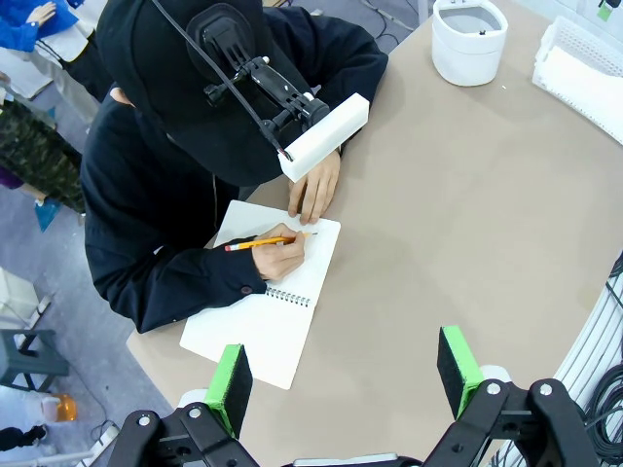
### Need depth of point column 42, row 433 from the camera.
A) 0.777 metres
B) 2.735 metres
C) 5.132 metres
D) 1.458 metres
D

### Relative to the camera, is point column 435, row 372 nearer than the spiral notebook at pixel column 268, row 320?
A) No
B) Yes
B

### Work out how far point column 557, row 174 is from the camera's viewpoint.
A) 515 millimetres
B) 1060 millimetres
A

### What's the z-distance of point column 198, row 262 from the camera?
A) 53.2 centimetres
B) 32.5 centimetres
A

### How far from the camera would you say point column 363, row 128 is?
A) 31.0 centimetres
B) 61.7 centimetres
B

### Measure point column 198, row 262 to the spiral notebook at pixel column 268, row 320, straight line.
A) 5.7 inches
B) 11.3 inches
A

